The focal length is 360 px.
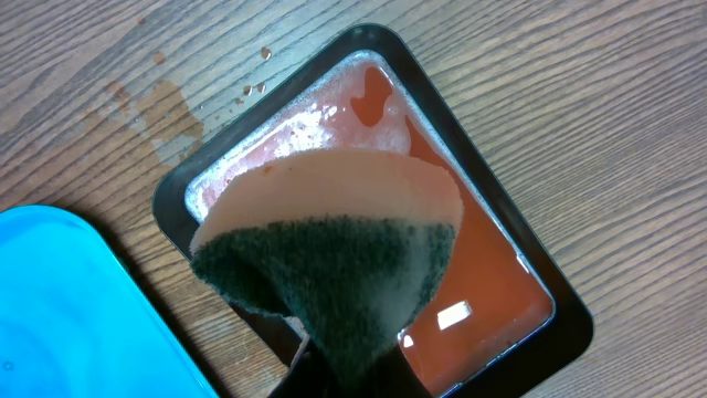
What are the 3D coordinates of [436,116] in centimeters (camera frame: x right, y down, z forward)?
(5.8, -5.4, 23.9)

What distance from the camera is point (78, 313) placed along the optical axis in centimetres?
26.9

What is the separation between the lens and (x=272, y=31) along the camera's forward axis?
244 millimetres

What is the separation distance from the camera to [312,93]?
244 millimetres

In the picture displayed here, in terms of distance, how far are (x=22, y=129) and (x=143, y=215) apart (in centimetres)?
9.9

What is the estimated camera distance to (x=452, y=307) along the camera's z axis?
0.28 m

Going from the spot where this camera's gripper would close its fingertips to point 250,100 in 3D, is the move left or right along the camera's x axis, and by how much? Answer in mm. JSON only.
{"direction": "left", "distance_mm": 70}

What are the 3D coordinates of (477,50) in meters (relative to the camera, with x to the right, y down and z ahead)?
(0.090, -0.104, 0.251)

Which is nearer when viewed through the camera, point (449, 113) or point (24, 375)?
point (449, 113)

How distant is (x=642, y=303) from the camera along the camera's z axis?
28.9 centimetres

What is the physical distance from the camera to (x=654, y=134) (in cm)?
26.6

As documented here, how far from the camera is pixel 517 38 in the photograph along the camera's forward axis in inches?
9.88

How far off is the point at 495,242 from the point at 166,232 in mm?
230

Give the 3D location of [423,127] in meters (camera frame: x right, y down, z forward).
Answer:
(0.052, -0.049, 0.252)

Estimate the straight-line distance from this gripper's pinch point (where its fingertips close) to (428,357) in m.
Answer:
0.22

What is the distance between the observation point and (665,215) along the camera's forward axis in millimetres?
277

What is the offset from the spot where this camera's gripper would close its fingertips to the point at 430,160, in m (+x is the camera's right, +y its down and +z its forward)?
(0.057, -0.061, 0.161)

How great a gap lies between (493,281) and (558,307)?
5.6 centimetres

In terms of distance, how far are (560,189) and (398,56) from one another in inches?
6.28

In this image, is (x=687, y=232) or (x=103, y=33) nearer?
(x=103, y=33)

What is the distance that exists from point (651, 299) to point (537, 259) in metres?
0.12

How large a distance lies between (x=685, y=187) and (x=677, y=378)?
16.5 cm

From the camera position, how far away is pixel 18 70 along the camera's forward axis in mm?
242

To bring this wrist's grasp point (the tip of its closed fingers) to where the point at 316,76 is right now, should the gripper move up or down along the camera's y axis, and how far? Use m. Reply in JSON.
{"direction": "up", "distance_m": 0.114}

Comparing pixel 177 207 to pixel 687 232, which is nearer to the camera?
pixel 177 207
